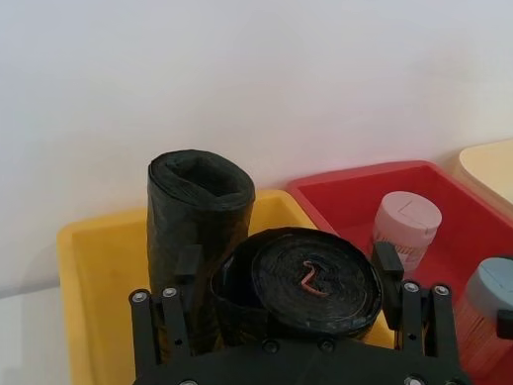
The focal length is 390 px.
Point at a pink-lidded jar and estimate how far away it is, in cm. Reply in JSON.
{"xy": [408, 219], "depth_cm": 32.8}
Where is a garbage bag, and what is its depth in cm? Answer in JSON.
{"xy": [292, 281], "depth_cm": 14.6}
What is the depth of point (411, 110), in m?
0.389
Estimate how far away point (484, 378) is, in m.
0.311
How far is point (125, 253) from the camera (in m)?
0.292
